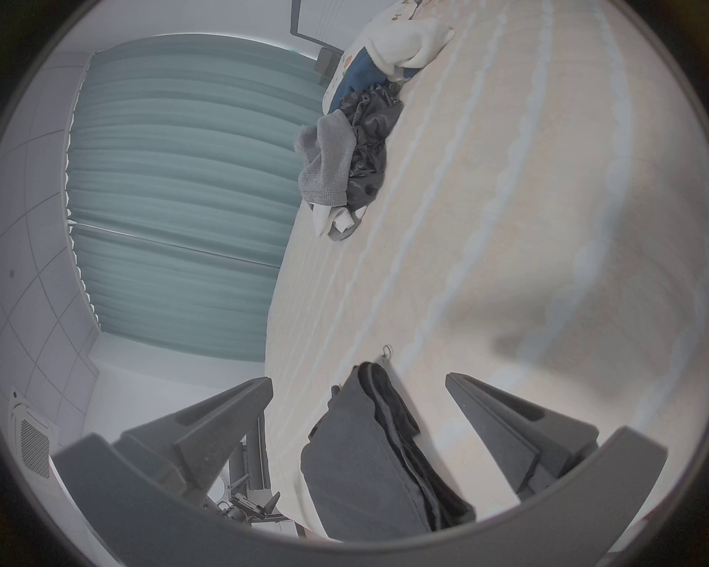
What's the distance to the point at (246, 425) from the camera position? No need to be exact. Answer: ~6 centimeters
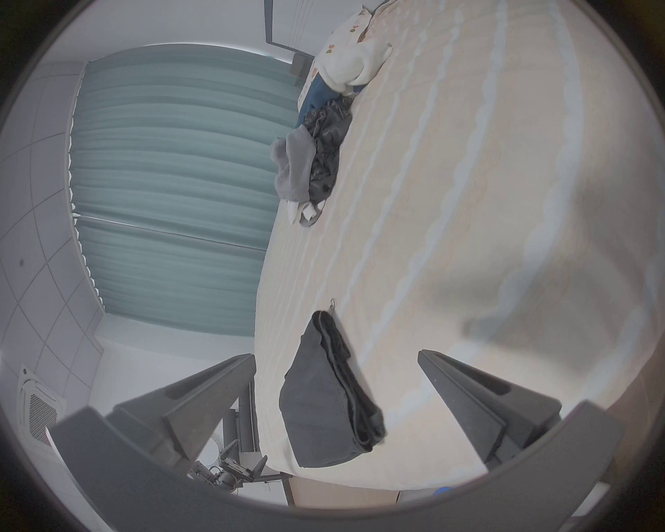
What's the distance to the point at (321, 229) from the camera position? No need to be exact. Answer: ~37 centimeters
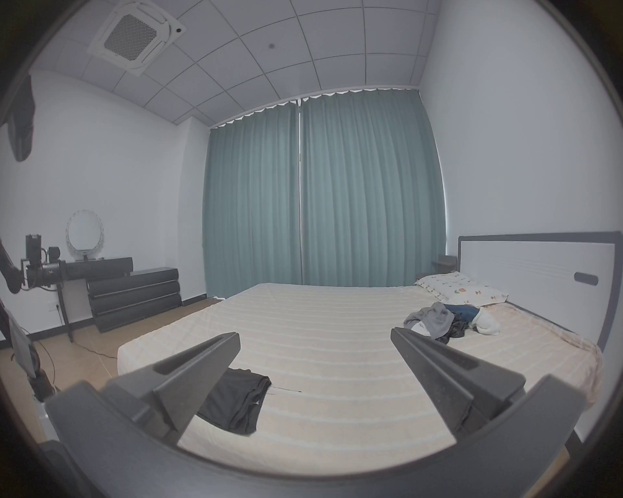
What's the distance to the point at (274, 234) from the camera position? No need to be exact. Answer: ~210 centimeters
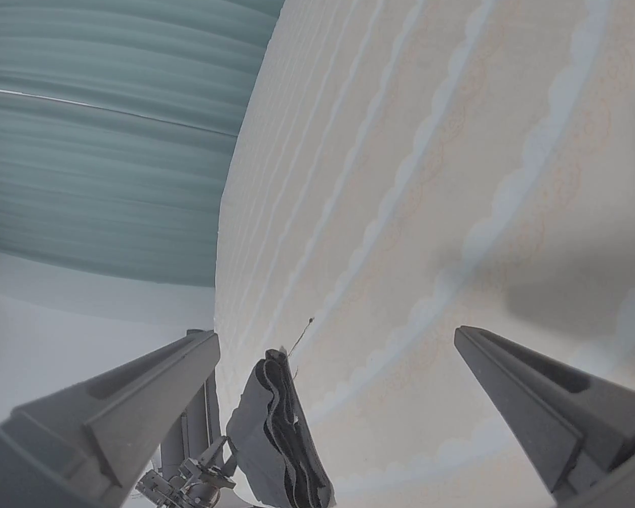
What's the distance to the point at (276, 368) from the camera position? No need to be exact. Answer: ~33 centimeters
